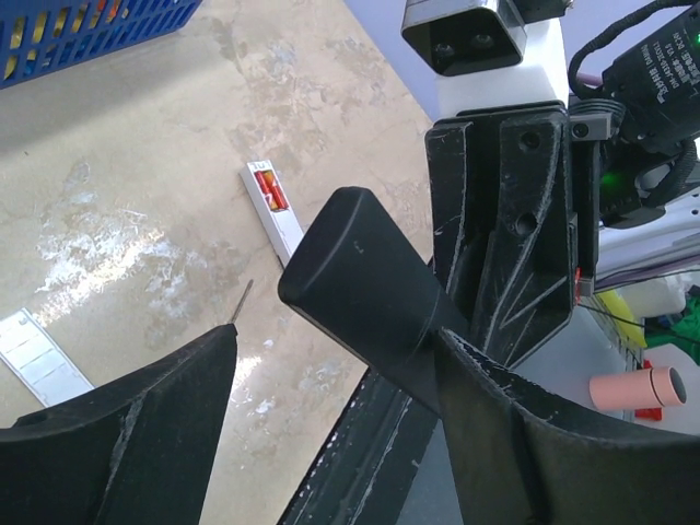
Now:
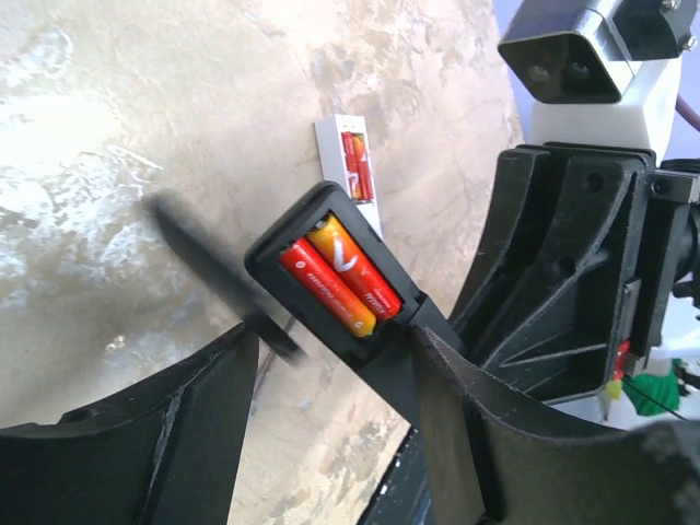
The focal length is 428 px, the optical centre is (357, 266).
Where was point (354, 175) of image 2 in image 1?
[269, 195]
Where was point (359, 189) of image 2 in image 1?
[274, 202]
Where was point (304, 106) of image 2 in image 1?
[230, 165]
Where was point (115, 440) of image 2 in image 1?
on the gripper
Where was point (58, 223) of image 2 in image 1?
[97, 250]
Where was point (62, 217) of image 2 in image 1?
[99, 246]
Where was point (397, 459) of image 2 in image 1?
[362, 384]
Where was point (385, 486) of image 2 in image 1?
[354, 402]
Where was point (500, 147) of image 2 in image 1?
[419, 153]
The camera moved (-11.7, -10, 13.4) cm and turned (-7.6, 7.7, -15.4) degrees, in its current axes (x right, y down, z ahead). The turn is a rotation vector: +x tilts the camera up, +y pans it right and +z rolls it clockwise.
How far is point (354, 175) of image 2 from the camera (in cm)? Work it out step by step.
Match in image 1: (269, 195)
Lens distortion: small
Corrected for the turn = (269, 195) rotated by (7.6, -7.7, 15.4) degrees = (235, 101)
Disparity in x = 235 - 354 = -119 px
Pixels from centre = 235 - 357 = -122 px
Depth = (focal length * move right - pixels from centre * move ahead) / disparity = (428 * (-11.7) - (-122) * 13.4) / (-119) = (-5007.6 - (-1634.8)) / (-119) = -3372.8 / (-119) = 28.3 cm
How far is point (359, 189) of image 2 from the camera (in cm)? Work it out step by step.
Match in image 1: (274, 202)
Lens distortion: small
Corrected for the turn = (274, 202) rotated by (7.6, -7.7, 15.4) degrees = (239, 110)
Disparity in x = 239 - 359 = -120 px
Pixels from centre = 239 - 357 = -118 px
Depth = (focal length * move right - pixels from centre * move ahead) / disparity = (428 * (-11.7) - (-118) * 13.4) / (-120) = (-5007.6 - (-1581.2)) / (-120) = -3426.4 / (-120) = 28.6 cm
